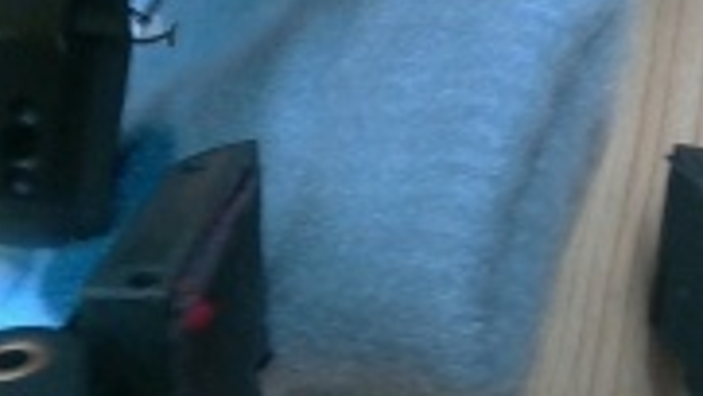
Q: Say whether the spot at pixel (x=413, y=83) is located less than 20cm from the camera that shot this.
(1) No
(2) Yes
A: 2
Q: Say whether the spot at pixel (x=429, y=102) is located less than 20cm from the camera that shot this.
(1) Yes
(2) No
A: 1
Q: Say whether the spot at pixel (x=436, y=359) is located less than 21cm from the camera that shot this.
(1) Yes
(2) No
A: 1
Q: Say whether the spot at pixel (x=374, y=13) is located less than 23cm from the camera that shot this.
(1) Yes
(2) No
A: 1
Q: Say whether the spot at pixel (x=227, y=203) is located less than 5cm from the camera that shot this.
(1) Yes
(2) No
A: 2
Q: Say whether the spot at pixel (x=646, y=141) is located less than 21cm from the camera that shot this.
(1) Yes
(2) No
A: 1
